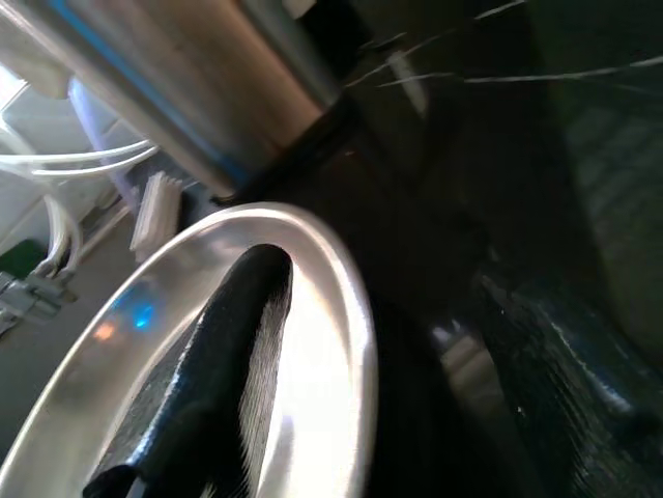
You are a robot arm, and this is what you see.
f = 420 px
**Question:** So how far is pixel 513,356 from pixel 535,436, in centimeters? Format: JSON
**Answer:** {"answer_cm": 1.3}

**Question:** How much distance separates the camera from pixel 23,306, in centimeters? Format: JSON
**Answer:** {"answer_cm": 34.2}

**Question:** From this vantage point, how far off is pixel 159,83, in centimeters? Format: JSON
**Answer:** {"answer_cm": 23.0}

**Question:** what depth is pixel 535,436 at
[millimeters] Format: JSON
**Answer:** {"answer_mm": 65}

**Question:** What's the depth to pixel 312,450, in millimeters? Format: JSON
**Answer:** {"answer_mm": 126}

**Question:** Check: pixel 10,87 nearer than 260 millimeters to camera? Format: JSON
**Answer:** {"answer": false}

